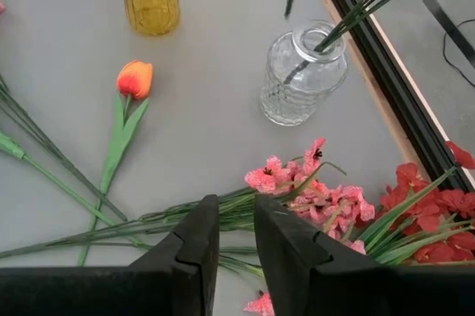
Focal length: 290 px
the pink spray at <311, 189> forward separation from the jaw tips along the approach axis: 15 centimeters
left/right shift for the pink spray at <311, 189>: right: 9 centimeters
